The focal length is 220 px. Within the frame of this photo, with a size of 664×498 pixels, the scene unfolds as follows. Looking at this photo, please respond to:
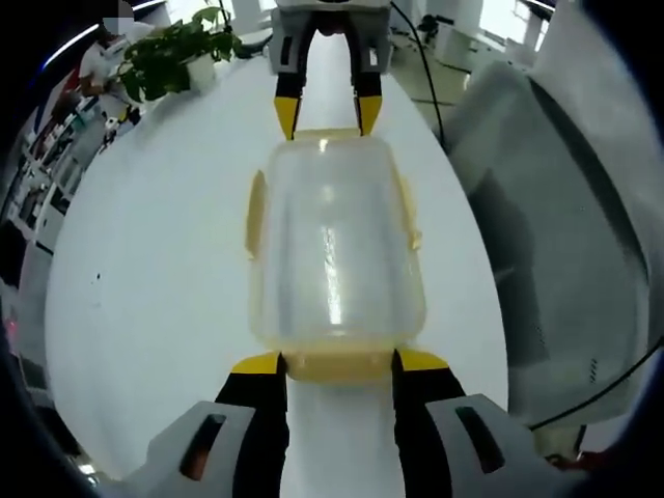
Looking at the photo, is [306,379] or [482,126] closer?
[306,379]

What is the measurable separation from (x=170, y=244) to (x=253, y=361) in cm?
22.9

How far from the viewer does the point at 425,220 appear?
226mm

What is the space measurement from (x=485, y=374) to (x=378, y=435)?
0.120m

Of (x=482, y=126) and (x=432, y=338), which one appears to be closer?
(x=432, y=338)

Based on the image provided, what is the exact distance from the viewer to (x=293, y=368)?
0.107 m

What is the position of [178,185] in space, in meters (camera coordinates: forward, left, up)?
(0.264, 0.245, 0.101)

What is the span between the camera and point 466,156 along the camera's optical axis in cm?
26.4

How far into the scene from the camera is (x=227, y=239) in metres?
0.223

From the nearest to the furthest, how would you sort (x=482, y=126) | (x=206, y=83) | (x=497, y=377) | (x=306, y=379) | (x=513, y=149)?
(x=306, y=379), (x=497, y=377), (x=513, y=149), (x=482, y=126), (x=206, y=83)

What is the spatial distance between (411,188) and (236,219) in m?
0.208

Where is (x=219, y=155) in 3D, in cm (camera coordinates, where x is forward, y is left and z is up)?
(28.2, 18.3, 14.8)

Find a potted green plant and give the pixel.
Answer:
(176, 51)

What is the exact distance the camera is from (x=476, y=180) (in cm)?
25.6

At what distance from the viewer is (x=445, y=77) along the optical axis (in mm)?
2014

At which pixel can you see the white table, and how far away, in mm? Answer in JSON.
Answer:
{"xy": [156, 291], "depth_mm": 200}

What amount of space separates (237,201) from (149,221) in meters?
0.163

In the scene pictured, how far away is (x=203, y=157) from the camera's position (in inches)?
11.20

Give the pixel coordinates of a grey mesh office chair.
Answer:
(560, 238)

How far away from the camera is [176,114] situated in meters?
0.378

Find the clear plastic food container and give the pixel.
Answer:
[332,249]
